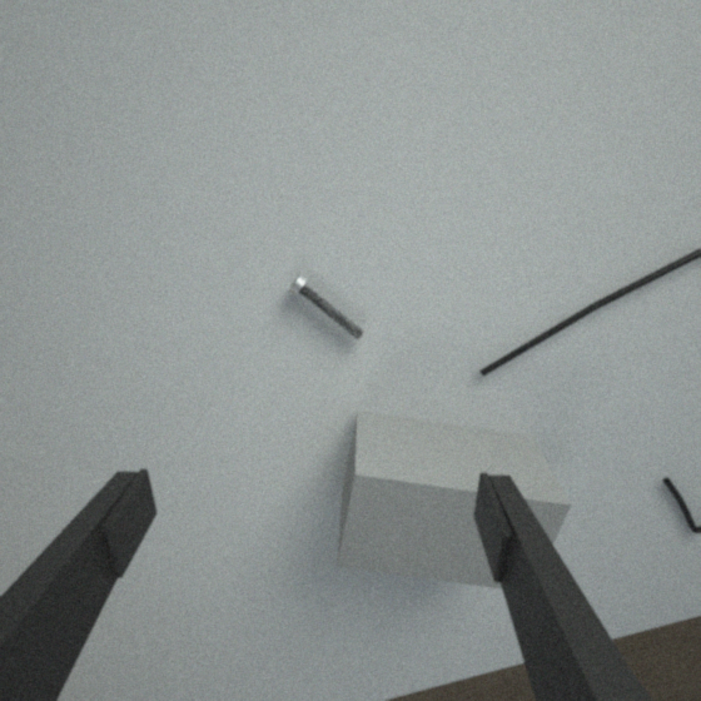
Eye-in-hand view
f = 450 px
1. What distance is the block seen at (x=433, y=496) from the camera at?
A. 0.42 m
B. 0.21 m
B
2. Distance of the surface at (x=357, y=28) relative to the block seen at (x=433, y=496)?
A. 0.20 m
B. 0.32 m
A
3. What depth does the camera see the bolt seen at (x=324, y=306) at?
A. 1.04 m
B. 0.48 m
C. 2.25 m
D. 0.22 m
D
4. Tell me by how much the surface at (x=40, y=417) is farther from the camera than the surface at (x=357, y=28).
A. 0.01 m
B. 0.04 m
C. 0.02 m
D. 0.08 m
D
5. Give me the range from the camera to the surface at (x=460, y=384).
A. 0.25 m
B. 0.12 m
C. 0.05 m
A
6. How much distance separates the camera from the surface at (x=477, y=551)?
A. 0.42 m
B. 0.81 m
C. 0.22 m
C
